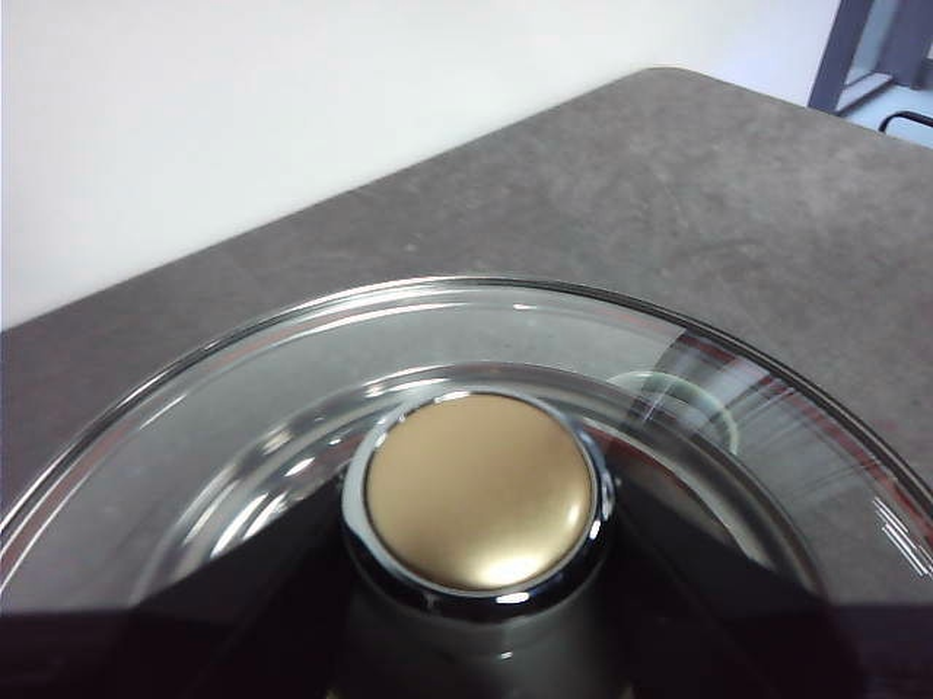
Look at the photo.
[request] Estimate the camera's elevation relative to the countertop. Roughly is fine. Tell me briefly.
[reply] The lens's height over the countertop is 358mm.
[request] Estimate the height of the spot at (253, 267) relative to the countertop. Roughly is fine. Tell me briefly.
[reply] The spot at (253, 267) is 0mm above the countertop.
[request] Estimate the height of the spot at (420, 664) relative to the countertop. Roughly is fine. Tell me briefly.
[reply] Measured up from the countertop, the spot at (420, 664) is at 255mm.
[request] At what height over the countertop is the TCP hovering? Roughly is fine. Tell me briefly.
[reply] To bring its tips level with the countertop, the hand must descend 249mm.
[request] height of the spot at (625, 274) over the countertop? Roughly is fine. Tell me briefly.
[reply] The spot at (625, 274) is 0mm above the countertop.
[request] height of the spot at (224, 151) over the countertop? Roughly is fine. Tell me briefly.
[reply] Relative to the countertop, the height of the spot at (224, 151) is 84mm.
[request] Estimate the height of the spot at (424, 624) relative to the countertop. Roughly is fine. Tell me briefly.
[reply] Measured up from the countertop, the spot at (424, 624) is at 263mm.
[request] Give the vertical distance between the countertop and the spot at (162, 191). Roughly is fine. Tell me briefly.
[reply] Relative to the countertop, the height of the spot at (162, 191) is 68mm.
